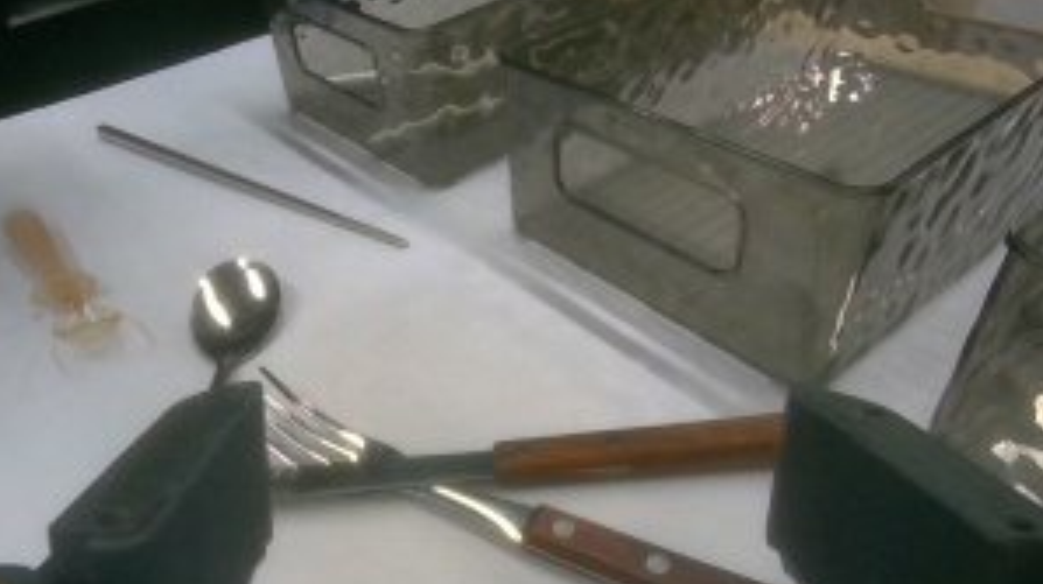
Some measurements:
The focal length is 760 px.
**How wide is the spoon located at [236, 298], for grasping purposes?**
4.4 cm.

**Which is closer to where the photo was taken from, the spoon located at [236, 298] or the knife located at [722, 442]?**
The knife.

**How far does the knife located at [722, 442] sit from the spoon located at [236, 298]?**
18.9 cm.

